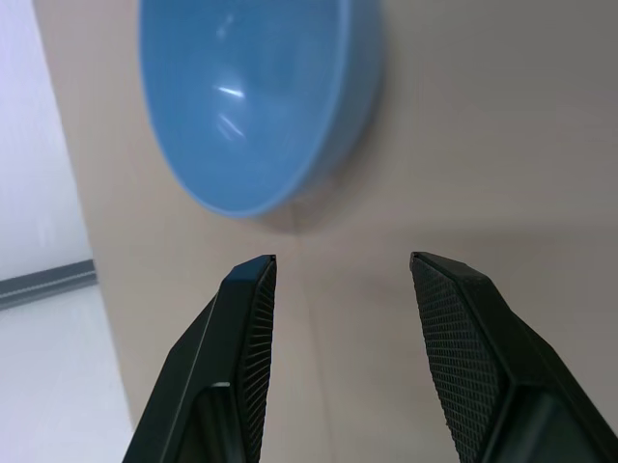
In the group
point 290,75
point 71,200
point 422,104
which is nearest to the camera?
point 422,104

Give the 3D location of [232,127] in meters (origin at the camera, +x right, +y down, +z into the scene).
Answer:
(-0.047, -0.065, 0.233)

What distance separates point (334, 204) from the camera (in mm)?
203

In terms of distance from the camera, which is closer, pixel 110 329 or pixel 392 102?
pixel 392 102

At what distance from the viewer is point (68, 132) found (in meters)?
0.56

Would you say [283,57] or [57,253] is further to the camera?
[57,253]

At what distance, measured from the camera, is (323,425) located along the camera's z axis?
255 millimetres

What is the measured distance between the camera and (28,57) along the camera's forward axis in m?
0.53

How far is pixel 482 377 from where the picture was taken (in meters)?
0.06

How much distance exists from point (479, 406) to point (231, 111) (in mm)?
211

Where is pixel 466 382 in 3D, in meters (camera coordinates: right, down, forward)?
(0.029, 0.028, 0.070)

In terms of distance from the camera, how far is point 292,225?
0.23 metres

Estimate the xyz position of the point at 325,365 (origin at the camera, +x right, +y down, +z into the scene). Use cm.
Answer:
(1.0, 8.2, 23.7)

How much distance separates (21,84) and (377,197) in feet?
1.94

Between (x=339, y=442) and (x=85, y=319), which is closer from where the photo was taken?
(x=339, y=442)

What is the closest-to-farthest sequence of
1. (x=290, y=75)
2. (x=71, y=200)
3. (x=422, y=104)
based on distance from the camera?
(x=422, y=104) < (x=290, y=75) < (x=71, y=200)

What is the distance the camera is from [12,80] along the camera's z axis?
0.52 metres

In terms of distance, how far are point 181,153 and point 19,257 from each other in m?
0.51

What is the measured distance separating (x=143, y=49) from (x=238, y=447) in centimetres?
21.9

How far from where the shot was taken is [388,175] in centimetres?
17.4

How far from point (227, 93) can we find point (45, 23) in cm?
45.3

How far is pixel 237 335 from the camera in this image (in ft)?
0.22

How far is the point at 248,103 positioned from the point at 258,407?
0.625ft
